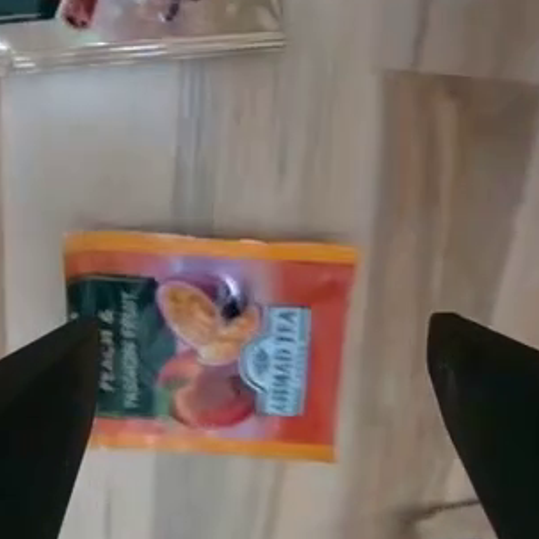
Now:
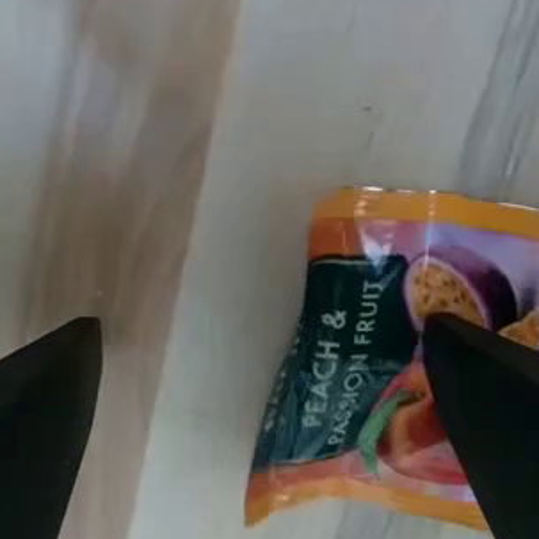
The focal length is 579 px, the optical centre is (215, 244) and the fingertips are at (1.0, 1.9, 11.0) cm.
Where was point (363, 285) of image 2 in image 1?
[122, 295]
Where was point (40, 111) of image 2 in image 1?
out of view
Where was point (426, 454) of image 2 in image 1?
[198, 408]
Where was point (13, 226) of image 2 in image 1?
out of view
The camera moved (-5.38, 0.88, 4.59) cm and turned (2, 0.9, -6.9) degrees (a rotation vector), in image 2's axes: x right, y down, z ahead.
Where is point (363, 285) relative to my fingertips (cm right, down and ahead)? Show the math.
Match in image 1: (122, 295)
Lens distortion: small
With the camera's turn undone = (122, 295) rotated by (-2, -0.9, 6.9) degrees = (106, 303)
Disparity in x = 106 - 363 = -257 px
Pixels from centre = 106 - 215 = -109 px
Depth = (focal length * move right - pixels from centre * move ahead) / disparity = (579 * (-5.38) - (-109) * 4.59) / (-257) = (-3115.02 - (-500.31)) / (-257) = -2614.71 / (-257) = 10.2 cm
Right of the camera = (x - centre x) * depth / focal length = (363 - 215) * 10.2 / 579 = 2.6 cm
Down from the camera = (y - centre y) * depth / focal length = (285 - 244) * 10.2 / 579 = 0.7 cm
Offset = (right, down, depth) - fingertips = (2.6, 0.7, 10.2) - (1.0, 1.9, 11.0) = (1.6, -1.2, -0.8) cm
Is that point where the fingertips would close? maybe
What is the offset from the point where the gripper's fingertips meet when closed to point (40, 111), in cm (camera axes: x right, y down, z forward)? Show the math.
Match in image 1: out of view, so can't triangulate
Depth ~ 9.9 cm
Right of the camera = (x - centre x) * depth / focal length = (40 - 215) * 9.9 / 579 = -3.0 cm
Down from the camera = (y - centre y) * depth / focal length = (111 - 244) * 9.9 / 579 = -2.3 cm
Offset = (right, down, depth) - fingertips = (-3.0, -2.3, 9.9) - (1.0, 1.9, 11.0) = (-4.0, -4.2, -1.1) cm
Is that point where the fingertips would close? no
